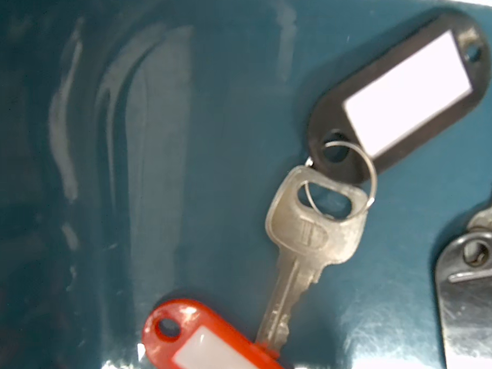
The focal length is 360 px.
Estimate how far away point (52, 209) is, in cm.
8.1
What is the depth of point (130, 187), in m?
0.087
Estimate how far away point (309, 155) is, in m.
0.088
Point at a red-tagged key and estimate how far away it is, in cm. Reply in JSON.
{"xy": [209, 358], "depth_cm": 9.8}
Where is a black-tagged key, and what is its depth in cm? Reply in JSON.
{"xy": [388, 109], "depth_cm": 8.5}
